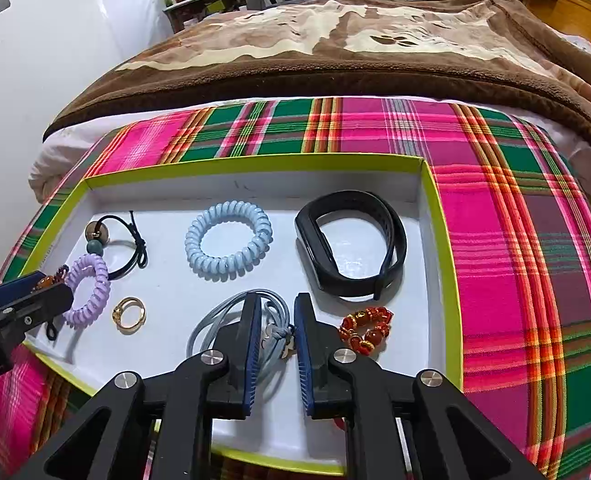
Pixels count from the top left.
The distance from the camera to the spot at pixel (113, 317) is 141 millimeters.
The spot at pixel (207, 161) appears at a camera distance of 174 millimeters.
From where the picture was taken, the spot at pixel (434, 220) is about 128 millimeters away.
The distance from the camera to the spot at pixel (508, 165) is 171 millimeters.
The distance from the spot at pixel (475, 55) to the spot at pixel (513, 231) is 634 millimeters.
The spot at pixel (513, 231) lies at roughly 139 millimeters from the camera.
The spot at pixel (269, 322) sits 128 millimeters from the camera.
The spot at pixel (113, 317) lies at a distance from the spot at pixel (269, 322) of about 99 millimeters.
